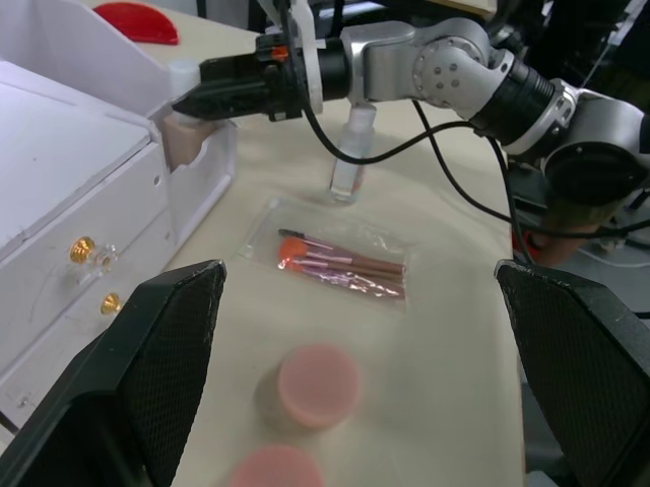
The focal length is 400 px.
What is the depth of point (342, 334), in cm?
30.8
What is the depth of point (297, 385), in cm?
26.7
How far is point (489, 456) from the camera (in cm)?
25.8
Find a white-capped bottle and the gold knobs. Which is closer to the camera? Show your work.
White-capped bottle: pixel (184, 77), depth ~ 30.6 cm
Gold knobs: pixel (81, 251), depth ~ 20.1 cm
Compare the depths: 20.1 < 30.6
Closer to the camera: gold knobs
